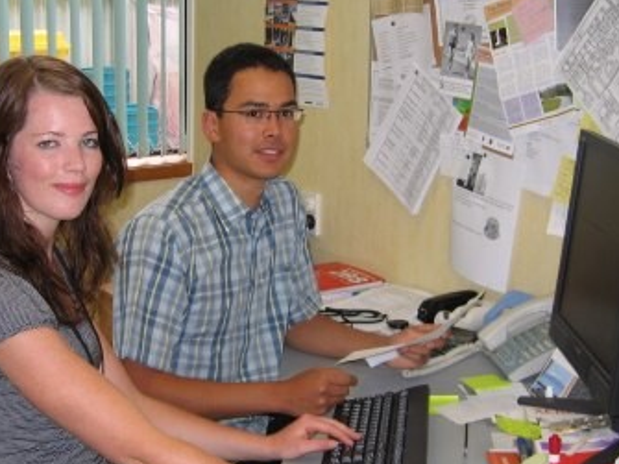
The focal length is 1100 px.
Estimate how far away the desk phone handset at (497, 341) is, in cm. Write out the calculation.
Opposite edges: (402, 374), (552, 309)
Physical size: about 33.5 cm
Apparent size = sqrt((552 - 402)^2 + (374 - 309)^2) = 163 px
Depth = focal length * physical size / apparent size = 1100 * 33.5 / 163 = 226.1 cm
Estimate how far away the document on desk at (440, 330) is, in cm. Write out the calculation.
Opposite edges: (338, 363), (483, 295)
Physical size: about 32.1 cm
Apparent size = sqrt((483 - 338)^2 + (363 - 295)^2) = 160 px
Depth = focal length * physical size / apparent size = 1100 * 32.1 / 160 = 220.7 cm
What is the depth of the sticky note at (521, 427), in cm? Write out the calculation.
Opposite edges: (494, 423), (541, 432)
Physical size: about 8.1 cm
Apparent size = sqrt((541 - 494)^2 + (432 - 423)^2) = 48 px
Depth = focal length * physical size / apparent size = 1100 * 8.1 / 48 = 185.6 cm
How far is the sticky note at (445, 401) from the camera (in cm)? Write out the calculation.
Opposite edges: (428, 400), (459, 400)
Physical size: about 5.7 cm
Apparent size = 459 - 428 = 31 px
Depth = focal length * physical size / apparent size = 1100 * 5.7 / 31 = 202.3 cm
